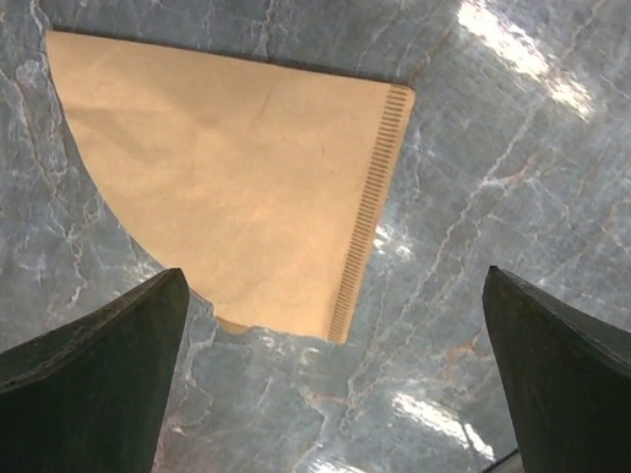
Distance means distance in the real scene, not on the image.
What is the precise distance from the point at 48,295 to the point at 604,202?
0.747 feet

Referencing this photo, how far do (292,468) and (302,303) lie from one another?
0.396 ft

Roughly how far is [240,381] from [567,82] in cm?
18.8

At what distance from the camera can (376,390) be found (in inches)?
9.98

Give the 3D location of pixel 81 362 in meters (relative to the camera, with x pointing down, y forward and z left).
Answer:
(0.021, 0.092, 0.039)

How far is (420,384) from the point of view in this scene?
0.821 ft

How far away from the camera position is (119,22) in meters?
0.165

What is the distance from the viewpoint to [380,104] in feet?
0.571

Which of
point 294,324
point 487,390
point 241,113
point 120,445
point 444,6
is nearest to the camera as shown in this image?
point 120,445

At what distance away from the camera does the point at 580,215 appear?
19.6 cm

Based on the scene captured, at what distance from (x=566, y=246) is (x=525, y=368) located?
0.104 meters

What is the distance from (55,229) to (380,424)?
0.175 m

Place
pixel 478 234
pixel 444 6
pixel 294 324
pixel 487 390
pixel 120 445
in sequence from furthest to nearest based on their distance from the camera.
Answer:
pixel 487 390
pixel 294 324
pixel 478 234
pixel 444 6
pixel 120 445

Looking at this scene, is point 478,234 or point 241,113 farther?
point 478,234

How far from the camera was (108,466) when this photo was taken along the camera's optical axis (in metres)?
0.102

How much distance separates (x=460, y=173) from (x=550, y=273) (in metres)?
0.062

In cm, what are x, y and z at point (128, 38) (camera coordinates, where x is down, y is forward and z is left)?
(-6.3, 16.8, 5.9)

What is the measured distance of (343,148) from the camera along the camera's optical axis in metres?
0.184

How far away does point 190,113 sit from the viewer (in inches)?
7.04

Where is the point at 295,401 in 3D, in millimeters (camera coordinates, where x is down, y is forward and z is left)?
(80, 260, 9)

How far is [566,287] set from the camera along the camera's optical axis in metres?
0.215

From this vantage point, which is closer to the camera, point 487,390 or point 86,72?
point 86,72

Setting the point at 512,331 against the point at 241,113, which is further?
the point at 241,113
